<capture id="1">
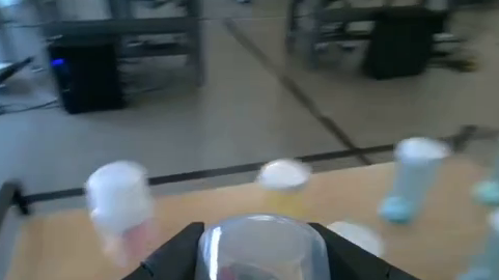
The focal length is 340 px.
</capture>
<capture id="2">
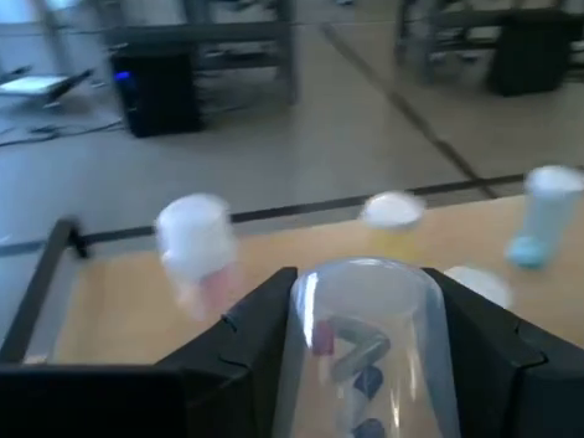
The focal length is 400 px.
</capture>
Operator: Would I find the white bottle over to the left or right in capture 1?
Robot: Left
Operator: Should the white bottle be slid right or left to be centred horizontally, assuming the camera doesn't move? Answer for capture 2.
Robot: Right
